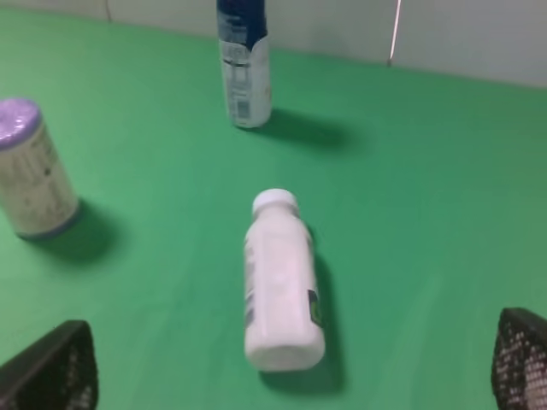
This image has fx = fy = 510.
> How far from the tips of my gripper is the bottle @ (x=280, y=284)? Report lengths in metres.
0.252m.
